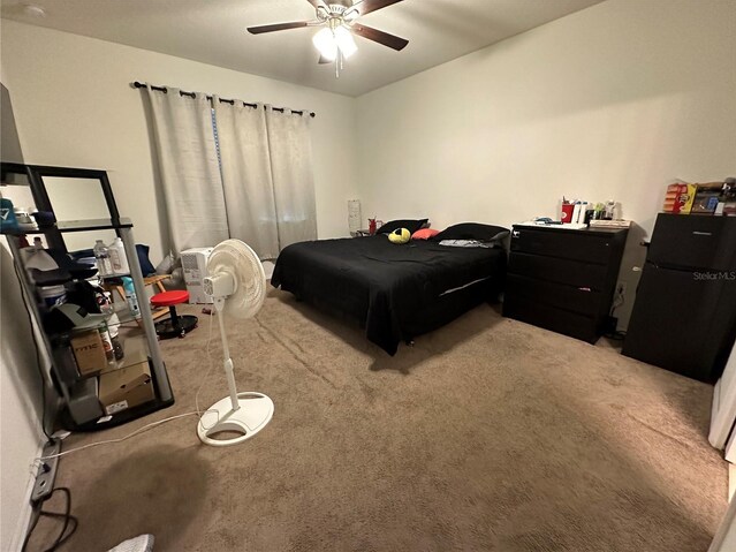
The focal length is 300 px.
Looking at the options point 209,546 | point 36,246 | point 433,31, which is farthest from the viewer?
point 433,31

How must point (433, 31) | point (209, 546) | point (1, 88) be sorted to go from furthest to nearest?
point (433, 31) → point (1, 88) → point (209, 546)

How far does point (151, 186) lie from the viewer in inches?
125

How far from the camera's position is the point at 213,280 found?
1.37 m

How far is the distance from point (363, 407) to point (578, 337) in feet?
6.15

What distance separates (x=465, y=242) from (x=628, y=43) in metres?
1.89

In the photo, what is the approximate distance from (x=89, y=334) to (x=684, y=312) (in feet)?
11.5

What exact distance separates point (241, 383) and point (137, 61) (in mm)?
3312

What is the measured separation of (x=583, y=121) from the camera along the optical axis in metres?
2.51

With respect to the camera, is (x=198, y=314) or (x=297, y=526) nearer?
(x=297, y=526)

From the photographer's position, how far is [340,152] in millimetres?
4583

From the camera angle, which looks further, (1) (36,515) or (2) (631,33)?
(2) (631,33)

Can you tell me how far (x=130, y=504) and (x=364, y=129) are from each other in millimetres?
4695

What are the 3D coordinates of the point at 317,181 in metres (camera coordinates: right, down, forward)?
(-0.76, -1.41, 4.42)

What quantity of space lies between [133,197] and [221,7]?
6.59ft

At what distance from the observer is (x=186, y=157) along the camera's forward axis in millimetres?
3230

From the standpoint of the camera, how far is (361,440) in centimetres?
149

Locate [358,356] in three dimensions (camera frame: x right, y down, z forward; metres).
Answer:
(-0.07, 0.60, 2.21)

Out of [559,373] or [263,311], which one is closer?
[559,373]

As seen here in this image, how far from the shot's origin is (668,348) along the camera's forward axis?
1.96m

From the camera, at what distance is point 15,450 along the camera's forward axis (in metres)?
1.19

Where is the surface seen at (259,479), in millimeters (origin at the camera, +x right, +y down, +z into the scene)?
(-478, 897, 1300)

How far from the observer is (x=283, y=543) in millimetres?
1073
